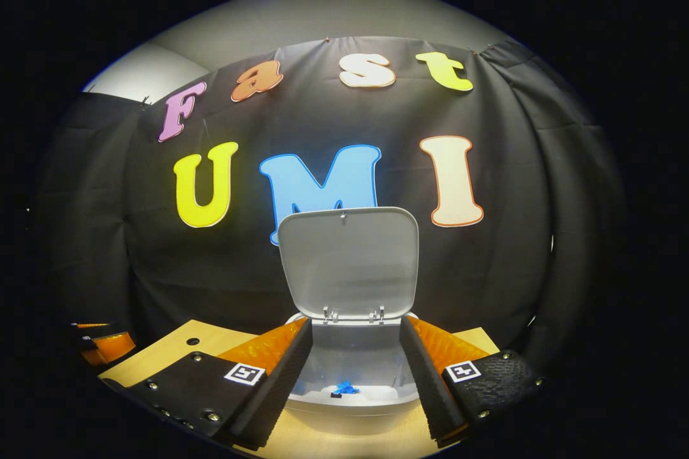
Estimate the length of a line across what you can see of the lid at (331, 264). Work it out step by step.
Actual size ≈ 19.2 cm
Opposite edges: (283, 267), (418, 261)
Apparent size = sqrt((418 - 283)^2 + (267 - 261)^2) = 135 px
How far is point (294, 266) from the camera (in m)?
0.279
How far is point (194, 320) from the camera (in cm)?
51.8
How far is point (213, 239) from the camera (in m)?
0.535
